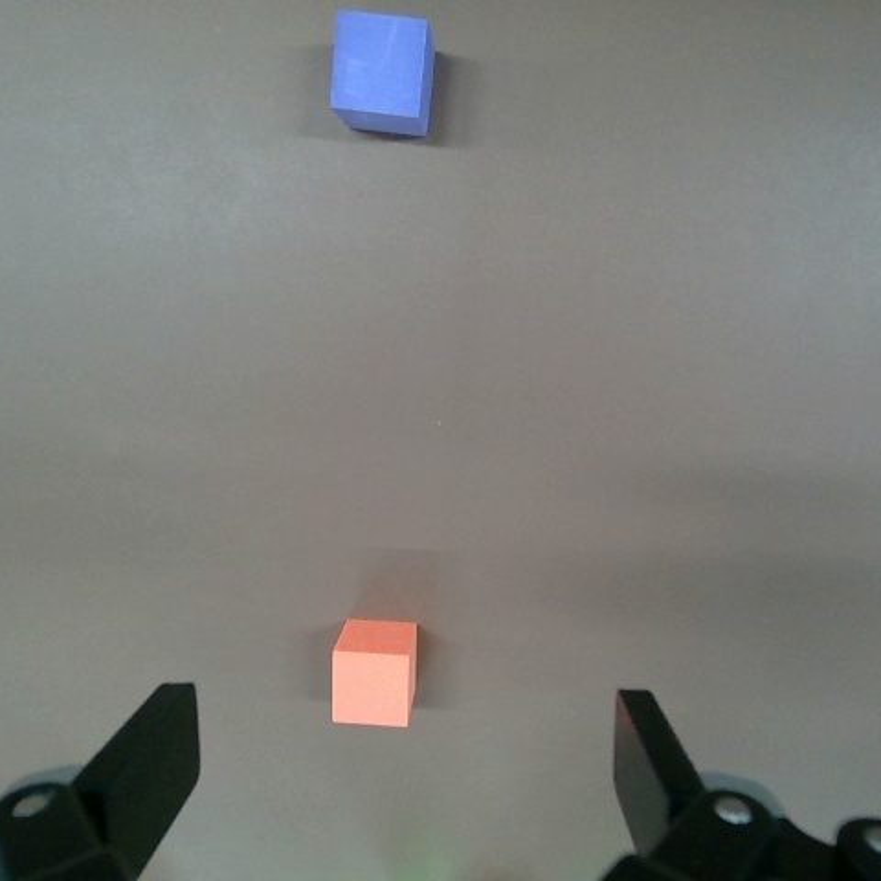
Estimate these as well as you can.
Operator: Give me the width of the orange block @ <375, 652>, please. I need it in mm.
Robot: 67 mm
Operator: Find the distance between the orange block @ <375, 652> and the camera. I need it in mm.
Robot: 561 mm
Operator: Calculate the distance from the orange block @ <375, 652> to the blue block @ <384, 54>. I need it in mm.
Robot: 432 mm
